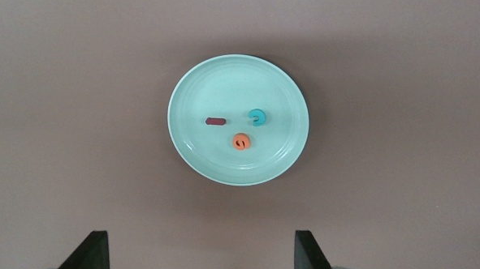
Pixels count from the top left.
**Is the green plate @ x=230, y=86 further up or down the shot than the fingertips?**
Up.

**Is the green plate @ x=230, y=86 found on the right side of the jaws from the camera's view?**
Yes.

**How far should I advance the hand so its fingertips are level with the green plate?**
~28.5 cm.

